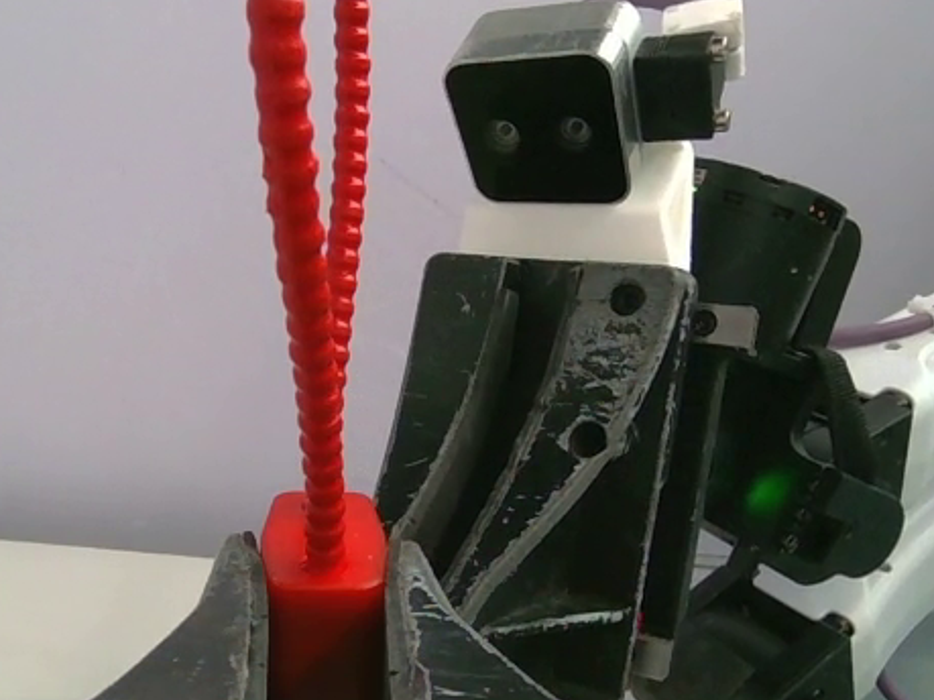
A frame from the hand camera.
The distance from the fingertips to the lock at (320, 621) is 3.2 centimetres.
